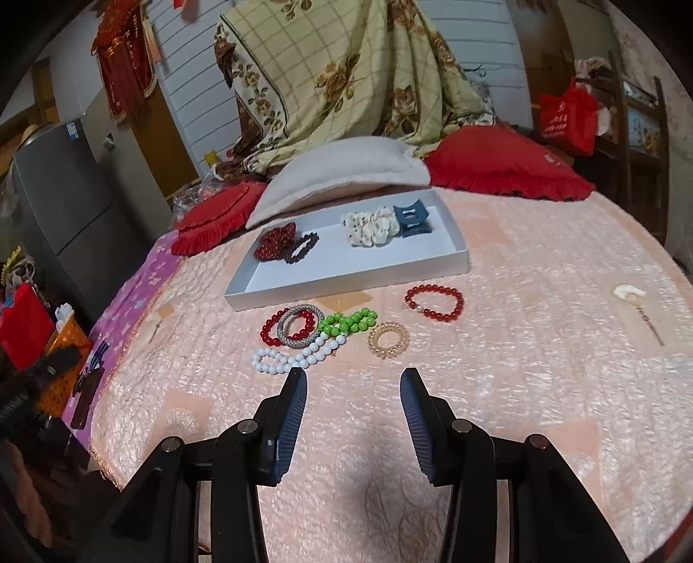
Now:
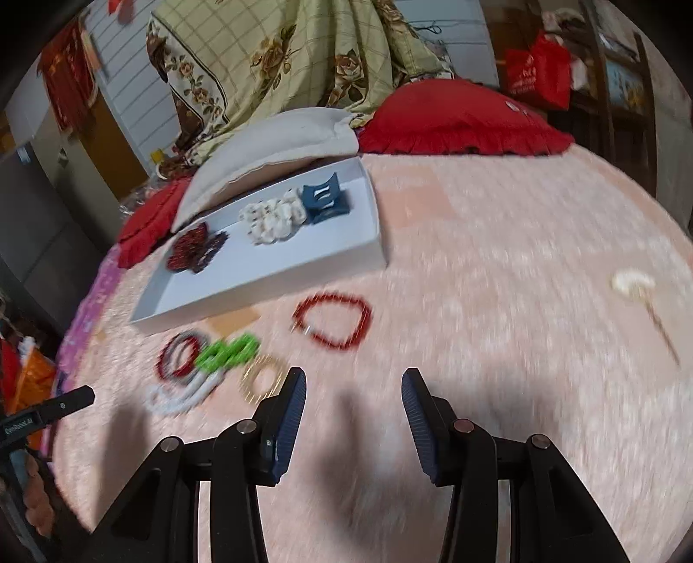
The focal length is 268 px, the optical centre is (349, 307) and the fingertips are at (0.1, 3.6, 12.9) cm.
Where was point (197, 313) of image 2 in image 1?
[300, 294]
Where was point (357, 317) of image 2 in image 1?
[454, 302]
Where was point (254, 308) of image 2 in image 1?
[365, 292]
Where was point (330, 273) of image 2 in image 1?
[427, 273]
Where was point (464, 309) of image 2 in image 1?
[522, 300]
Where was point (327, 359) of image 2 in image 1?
[436, 327]
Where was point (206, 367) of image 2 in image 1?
[326, 332]
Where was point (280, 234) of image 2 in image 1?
[379, 241]
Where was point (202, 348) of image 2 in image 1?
[318, 319]
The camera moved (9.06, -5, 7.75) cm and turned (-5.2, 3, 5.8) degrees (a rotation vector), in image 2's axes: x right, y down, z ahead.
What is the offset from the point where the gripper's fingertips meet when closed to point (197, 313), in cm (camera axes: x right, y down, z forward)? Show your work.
Match in image 1: (300, 294)
Lens distortion: too large to triangulate
Depth by eye ~ 25.3 cm
Right of the camera ~ -16.2 cm
Down from the camera ~ 0.6 cm
From the fingertips = (right, down, depth) - fingertips = (-16.2, 0.6, 25.3) - (0.1, 3.6, 12.9) = (-16.3, -3.0, 12.4) cm
Would the fingertips close on that exact spot? no
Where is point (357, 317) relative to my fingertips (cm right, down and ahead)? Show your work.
Match in image 1: (454, 302)
Lens distortion: too large to triangulate
Depth by eye ~ 20.2 cm
Right of the camera = (x - centre x) * depth / focal length = (357 - 349) * 20.2 / 268 = 0.6 cm
Down from the camera = (y - centre y) * depth / focal length = (317 - 307) * 20.2 / 268 = 0.8 cm
From the fingertips = (right, down, depth) - fingertips = (0.6, 0.8, 20.2) - (0.1, 3.6, 12.9) = (0.5, -2.8, 7.3) cm
Would the fingertips close on that exact spot? no
